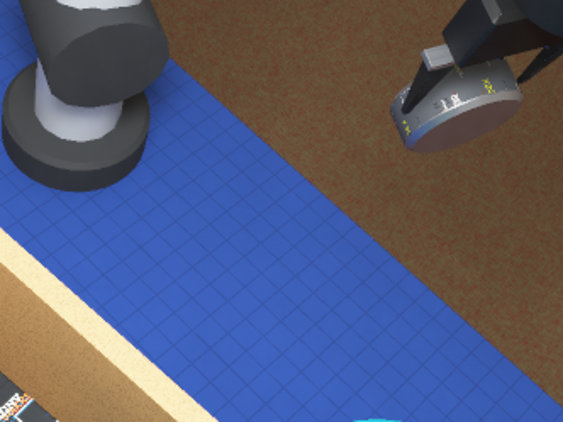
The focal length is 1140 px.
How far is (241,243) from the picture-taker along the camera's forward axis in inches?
32.46

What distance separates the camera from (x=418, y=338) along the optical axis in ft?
2.67

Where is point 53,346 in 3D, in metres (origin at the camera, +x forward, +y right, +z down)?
(0.542, -0.109, 0.065)

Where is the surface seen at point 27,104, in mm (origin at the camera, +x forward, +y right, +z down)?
(806, -182, -77)

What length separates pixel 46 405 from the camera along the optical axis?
59.6cm

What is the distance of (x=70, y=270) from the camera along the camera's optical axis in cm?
78.0

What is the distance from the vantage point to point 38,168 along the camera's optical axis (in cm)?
79.5

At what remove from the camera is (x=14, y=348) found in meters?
0.58

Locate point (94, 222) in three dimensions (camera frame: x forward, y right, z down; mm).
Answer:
(806, -133, 9)

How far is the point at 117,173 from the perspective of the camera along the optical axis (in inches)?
32.04

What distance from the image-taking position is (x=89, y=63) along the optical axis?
0.71 meters

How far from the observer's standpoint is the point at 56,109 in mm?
774
